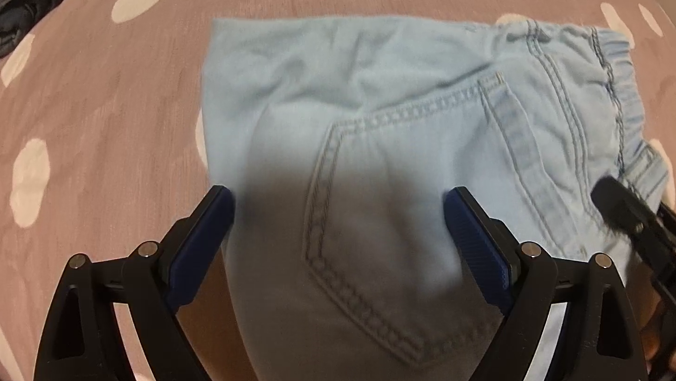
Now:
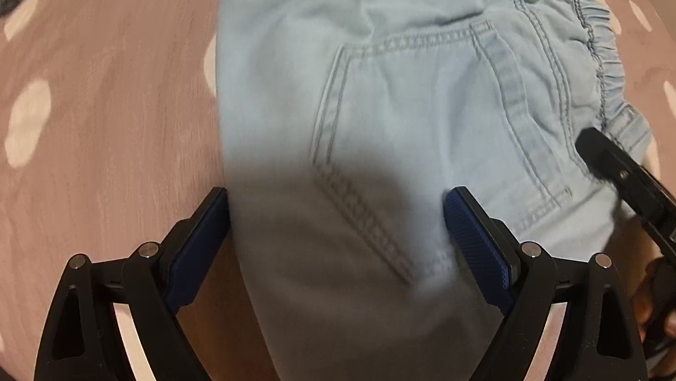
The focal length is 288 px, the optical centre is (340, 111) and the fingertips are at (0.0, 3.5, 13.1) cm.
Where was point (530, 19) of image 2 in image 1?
[545, 67]
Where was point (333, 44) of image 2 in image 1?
[325, 120]
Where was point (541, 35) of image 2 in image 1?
[557, 86]
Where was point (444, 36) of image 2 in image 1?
[448, 99]
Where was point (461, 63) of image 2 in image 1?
[468, 127]
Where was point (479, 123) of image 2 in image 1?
[486, 192]
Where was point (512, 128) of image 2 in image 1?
[526, 191]
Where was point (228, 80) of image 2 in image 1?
[217, 167]
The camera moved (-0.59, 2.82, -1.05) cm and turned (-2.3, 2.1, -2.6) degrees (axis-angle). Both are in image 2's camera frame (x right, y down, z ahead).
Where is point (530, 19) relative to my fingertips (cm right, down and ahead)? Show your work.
Same point in image 1: (545, 67)
Lens distortion: too large to triangulate
Estimated depth ≈ 12.8 cm
Right of the camera ≈ 10.5 cm
Down from the camera ≈ -5.0 cm
From the fingertips = (right, down, depth) - fingertips = (10.5, -5.0, 12.8) - (0.0, 3.5, 13.1) = (10.5, -8.5, -0.3) cm
Is that point where the fingertips would close? no
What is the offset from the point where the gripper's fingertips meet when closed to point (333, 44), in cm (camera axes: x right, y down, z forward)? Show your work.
Same point in image 1: (325, 120)
Lens distortion: small
Corrected for the turn = (325, 120) rotated by (2.3, -2.1, 2.6) degrees = (314, 108)
Disparity in y = 108 - 44 = 64 px
Pixels from centre = 108 - 111 = -3 px
Depth = (focal length × move down - pixels from centre × move ahead) / disparity = (288 × 2.82 - (-3) × (-1.05)) / 64 = (812.16 - 3.15) / 64 = 809.01 / 64 = 12.6 cm
Right of the camera = (x - centre x) × depth / focal length = (333 - 340) × 12.6 / 288 = -0.3 cm
Down from the camera = (y - centre y) × depth / focal length = (44 - 111) × 12.6 / 288 = -2.9 cm
From the fingertips = (right, down, depth) - fingertips = (-0.3, -2.9, 12.6) - (0.0, 3.5, 13.1) = (-0.3, -6.4, -0.5) cm
Is that point where the fingertips would close? no
